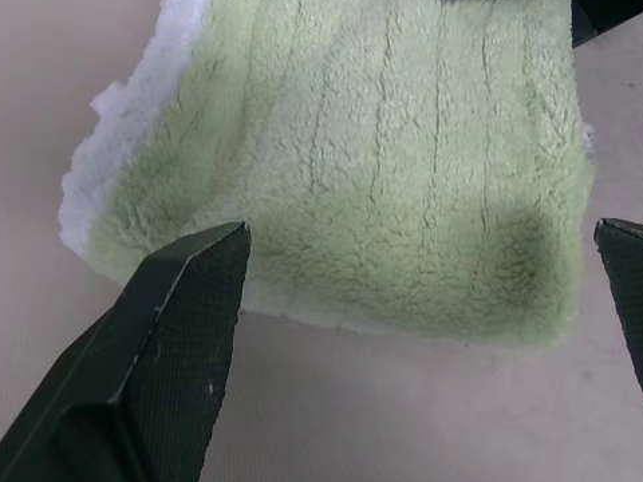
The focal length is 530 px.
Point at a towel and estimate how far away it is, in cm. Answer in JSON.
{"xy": [387, 129], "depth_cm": 12.3}
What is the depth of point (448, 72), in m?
0.130
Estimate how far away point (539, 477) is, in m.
0.147
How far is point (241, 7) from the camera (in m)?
0.141
